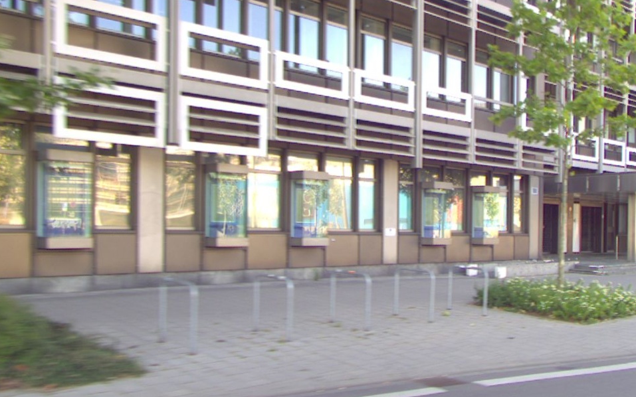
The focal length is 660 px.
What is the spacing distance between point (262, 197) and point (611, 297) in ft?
28.4

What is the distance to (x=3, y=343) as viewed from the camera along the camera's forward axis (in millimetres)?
6634

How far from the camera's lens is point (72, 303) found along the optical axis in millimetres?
11662

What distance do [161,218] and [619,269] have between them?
1580 cm

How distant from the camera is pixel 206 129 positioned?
47.7 feet

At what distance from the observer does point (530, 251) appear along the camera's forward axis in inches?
938

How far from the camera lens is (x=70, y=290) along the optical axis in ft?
45.0

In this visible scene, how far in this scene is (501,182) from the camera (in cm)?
2534

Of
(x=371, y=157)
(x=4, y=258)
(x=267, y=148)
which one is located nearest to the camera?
(x=4, y=258)

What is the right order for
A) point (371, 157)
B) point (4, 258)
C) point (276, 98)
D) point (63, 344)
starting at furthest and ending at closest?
1. point (371, 157)
2. point (276, 98)
3. point (4, 258)
4. point (63, 344)

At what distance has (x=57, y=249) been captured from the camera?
13.6 m

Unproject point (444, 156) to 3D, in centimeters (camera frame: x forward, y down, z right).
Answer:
(1925, -118, 368)

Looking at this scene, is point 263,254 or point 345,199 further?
point 345,199

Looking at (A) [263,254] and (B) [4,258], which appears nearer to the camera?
(B) [4,258]

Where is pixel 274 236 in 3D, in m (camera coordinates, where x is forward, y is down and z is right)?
(16.82, 0.93, -1.09)

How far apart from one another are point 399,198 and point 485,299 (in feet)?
21.6

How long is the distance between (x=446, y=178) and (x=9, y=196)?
40.2 feet

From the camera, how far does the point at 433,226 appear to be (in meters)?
20.3

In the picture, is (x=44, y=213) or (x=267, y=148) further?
(x=267, y=148)

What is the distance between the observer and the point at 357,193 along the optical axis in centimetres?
1872

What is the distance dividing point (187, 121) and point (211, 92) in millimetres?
871

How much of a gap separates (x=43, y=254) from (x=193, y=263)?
331 centimetres

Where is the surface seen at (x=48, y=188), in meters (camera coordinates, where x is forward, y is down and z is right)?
(13.53, -0.18, -5.42)
